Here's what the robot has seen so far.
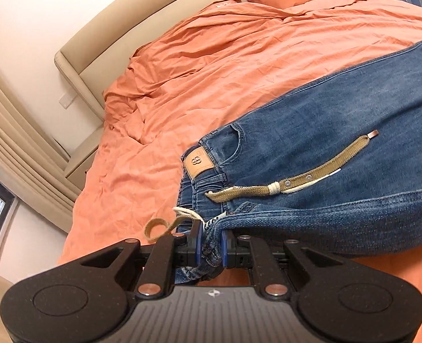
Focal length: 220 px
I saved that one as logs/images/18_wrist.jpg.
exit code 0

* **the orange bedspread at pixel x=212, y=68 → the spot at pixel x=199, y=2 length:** 68 cm
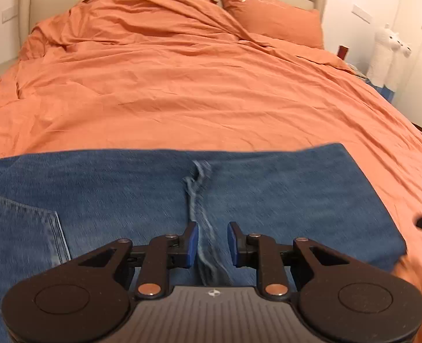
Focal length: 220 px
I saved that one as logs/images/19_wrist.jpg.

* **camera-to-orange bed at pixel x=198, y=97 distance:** 41 cm
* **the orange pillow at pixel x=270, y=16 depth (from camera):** 92 cm
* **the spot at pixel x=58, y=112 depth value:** 33 cm
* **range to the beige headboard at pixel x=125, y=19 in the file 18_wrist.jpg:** 100 cm
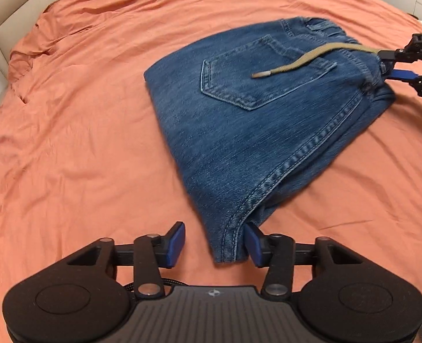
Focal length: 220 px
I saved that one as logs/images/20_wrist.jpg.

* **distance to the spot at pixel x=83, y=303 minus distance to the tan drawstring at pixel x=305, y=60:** -16 cm
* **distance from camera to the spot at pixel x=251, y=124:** 18 cm
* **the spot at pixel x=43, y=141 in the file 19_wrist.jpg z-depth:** 28 cm
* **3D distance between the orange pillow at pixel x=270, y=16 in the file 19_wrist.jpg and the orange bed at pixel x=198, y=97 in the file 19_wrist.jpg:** 93 cm
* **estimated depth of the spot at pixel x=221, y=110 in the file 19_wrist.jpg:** 40 cm
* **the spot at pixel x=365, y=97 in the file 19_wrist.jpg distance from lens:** 63 cm
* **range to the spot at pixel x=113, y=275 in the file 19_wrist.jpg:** 6 cm
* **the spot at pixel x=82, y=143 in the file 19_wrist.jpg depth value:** 29 cm
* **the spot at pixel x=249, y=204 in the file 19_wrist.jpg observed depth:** 25 cm
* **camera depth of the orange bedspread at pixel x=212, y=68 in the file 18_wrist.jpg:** 73 cm
